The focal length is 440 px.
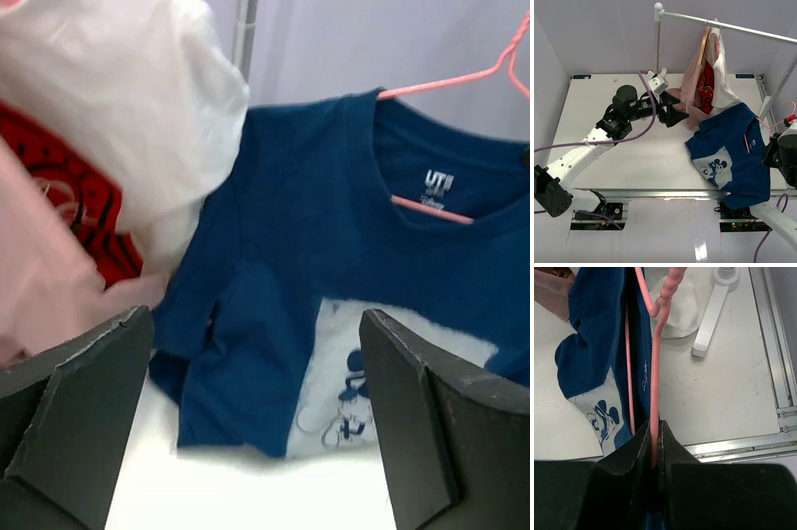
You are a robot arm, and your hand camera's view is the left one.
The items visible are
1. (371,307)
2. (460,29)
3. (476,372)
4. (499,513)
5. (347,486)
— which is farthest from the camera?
(460,29)

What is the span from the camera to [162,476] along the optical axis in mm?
427

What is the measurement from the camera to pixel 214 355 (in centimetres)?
43.0

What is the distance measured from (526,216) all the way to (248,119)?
231mm

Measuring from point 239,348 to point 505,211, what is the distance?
264mm

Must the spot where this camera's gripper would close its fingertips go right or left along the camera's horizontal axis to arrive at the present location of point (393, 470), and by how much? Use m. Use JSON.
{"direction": "right", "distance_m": 0.037}

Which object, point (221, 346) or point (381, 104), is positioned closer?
point (381, 104)

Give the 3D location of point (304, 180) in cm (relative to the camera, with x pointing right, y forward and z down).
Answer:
(3.3, 36.1, -7.0)

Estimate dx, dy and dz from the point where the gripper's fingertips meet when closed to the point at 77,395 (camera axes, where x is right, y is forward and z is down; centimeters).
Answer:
(-3.8, -5.3, 1.1)

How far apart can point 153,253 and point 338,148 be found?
0.18 metres

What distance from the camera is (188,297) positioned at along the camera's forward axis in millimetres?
407

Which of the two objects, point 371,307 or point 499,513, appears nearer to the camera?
point 499,513

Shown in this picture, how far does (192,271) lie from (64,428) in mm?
308

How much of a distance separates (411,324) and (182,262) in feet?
0.72

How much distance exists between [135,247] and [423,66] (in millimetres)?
455

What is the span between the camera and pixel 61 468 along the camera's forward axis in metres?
0.09

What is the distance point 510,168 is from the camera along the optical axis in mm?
330

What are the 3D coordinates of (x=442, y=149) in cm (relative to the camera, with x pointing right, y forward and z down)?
(13.7, 33.3, -8.9)

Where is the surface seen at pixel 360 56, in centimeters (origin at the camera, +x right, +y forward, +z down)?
(13.2, 59.7, -28.8)

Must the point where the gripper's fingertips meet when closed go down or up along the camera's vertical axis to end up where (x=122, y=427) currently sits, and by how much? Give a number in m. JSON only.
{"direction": "down", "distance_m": 0.028}

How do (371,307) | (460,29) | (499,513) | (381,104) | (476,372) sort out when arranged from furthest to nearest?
(460,29) → (371,307) → (381,104) → (476,372) → (499,513)

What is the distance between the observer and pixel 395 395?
0.11 m

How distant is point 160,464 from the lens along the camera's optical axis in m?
0.43

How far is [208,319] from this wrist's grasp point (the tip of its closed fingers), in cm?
27.9

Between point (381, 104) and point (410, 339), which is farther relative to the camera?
point (381, 104)

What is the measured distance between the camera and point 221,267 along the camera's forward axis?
15.83 inches

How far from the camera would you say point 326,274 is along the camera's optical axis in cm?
39.4
